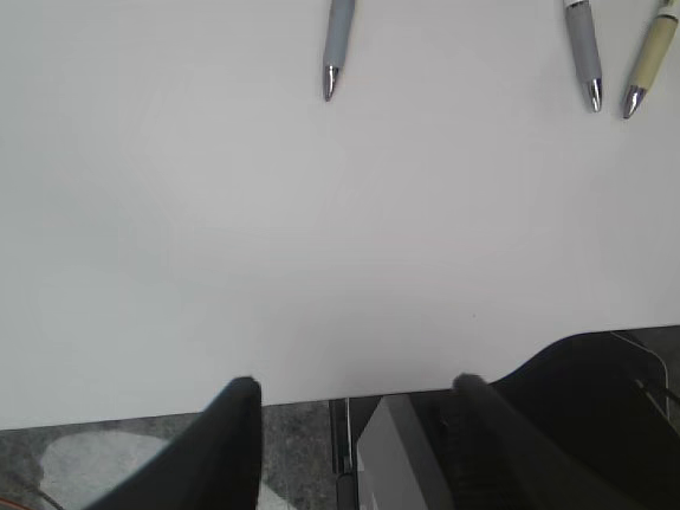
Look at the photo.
[request] Which half of the photo, right or left, would you crop off to get rid of the beige pen located at (659, 38)?
[reply] Right.
[request] After turning this image 90 degrees to the left, is the beige pen located at (659, 38) in the top or bottom half?
[reply] Top.
